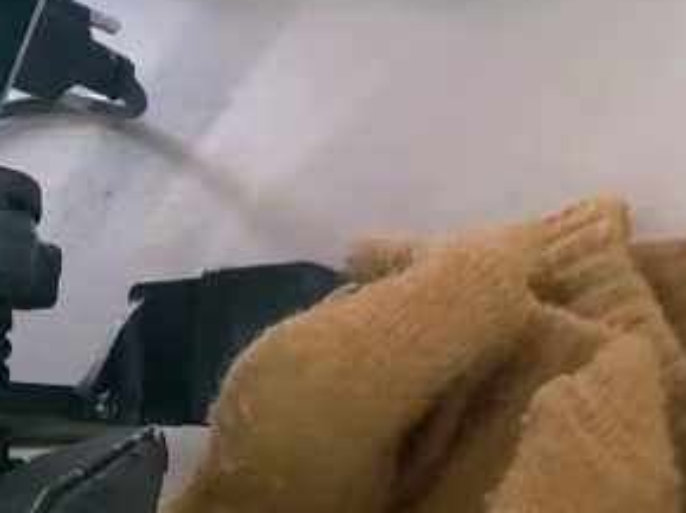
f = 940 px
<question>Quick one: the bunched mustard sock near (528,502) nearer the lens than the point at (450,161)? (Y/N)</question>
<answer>Y</answer>
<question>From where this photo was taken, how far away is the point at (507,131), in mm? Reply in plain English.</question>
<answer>The depth of the point at (507,131) is 196mm.</answer>
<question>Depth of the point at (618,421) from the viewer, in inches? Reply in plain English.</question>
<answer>The distance from the camera to the point at (618,421) is 3.7in.</answer>
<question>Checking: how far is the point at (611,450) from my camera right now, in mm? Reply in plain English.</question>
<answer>The range from the camera to the point at (611,450) is 92mm.</answer>
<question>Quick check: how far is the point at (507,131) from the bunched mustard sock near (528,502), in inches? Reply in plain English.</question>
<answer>Measured in 3D, the distance from the point at (507,131) to the bunched mustard sock near (528,502) is 4.6in.</answer>
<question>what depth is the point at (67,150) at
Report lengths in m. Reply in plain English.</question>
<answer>The point at (67,150) lies at roughly 0.273m from the camera.</answer>
